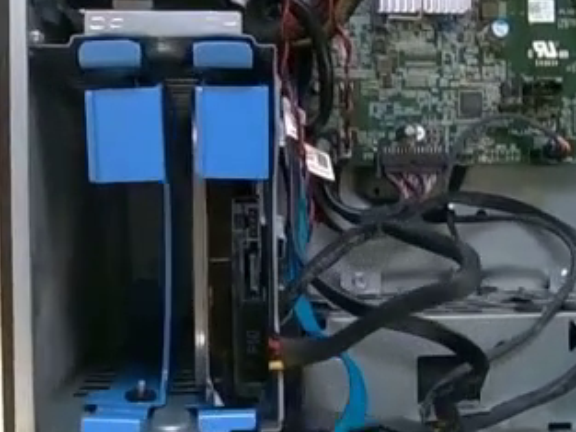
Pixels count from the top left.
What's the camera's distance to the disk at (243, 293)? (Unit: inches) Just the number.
8.3
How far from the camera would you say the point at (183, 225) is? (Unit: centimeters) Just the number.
23.8
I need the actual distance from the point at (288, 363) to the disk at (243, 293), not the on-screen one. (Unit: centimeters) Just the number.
2.4
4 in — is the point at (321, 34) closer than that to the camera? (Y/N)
N
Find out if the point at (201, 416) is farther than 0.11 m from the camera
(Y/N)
Y
